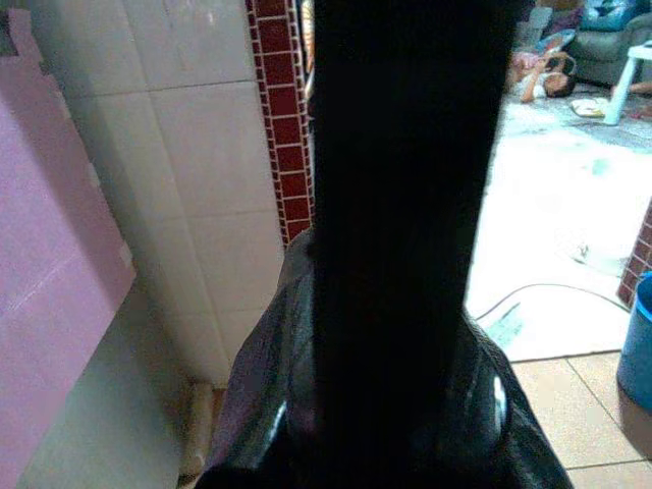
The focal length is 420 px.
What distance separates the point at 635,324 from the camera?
903mm

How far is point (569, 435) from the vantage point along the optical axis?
2.914 ft

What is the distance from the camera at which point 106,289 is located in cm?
62.2

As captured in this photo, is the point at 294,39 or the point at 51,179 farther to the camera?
the point at 294,39

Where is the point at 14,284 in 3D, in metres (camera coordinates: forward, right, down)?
(0.440, -0.332, 0.045)

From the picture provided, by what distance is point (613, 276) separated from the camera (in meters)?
1.300

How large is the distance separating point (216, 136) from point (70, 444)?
502mm

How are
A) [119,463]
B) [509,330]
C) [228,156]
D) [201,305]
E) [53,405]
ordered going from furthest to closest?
[509,330] → [201,305] → [228,156] → [119,463] → [53,405]

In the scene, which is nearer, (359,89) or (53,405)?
(359,89)

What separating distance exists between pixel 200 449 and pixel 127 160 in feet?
2.003

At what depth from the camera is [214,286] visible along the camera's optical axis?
90.0cm

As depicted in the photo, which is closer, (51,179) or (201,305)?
(51,179)

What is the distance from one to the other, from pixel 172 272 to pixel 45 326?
40.1cm

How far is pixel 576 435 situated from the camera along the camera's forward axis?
2.911 feet

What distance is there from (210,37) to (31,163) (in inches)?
12.54

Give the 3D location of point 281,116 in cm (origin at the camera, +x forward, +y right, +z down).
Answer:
(71.0, -7.9, -21.4)

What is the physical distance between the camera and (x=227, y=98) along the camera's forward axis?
0.694 m

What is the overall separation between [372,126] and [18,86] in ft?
1.985

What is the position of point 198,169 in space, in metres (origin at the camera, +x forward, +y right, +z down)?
(0.761, -0.237, -0.133)

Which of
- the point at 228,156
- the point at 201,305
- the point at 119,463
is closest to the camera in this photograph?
the point at 119,463

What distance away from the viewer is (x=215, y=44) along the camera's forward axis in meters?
0.649

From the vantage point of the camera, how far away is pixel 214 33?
64.0 cm

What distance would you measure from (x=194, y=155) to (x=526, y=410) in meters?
0.753
